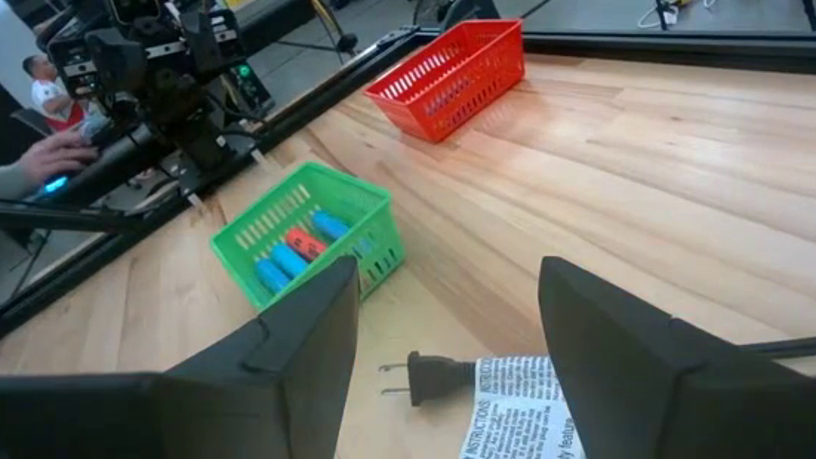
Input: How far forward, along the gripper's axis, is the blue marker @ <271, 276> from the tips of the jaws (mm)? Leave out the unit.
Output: 246
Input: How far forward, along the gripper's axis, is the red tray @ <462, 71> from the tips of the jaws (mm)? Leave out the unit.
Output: 372
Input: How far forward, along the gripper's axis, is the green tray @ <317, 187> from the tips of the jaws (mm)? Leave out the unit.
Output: 318
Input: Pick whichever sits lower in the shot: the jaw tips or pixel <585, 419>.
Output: pixel <585, 419>
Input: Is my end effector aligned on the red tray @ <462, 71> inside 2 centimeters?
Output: no
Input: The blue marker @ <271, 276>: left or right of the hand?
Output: left
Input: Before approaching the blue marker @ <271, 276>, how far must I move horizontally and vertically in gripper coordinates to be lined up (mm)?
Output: left by 121, down by 143
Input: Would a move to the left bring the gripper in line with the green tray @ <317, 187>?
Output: yes
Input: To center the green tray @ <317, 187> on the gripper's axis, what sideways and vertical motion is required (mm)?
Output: left by 93, down by 92
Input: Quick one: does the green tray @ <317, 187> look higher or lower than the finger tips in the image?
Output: higher
